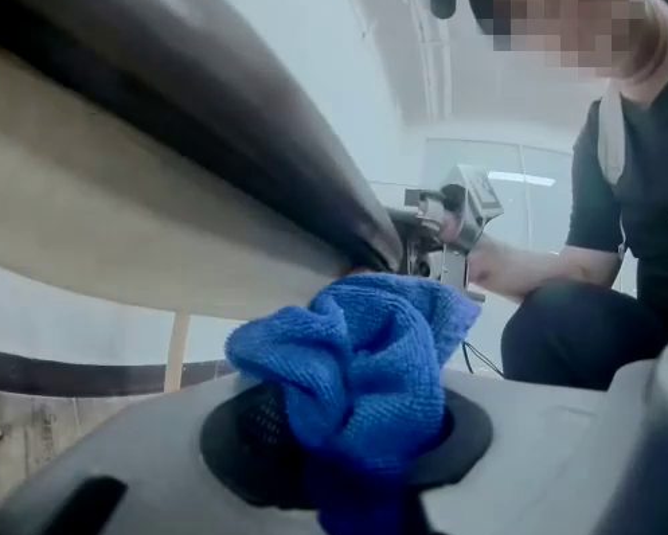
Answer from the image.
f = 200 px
Point (496, 202) sits 0.19 m from the camera.
The distance from point (401, 147) to point (323, 374) is 2.60 m.
From the lens, point (461, 125) is about 1.87 m away.
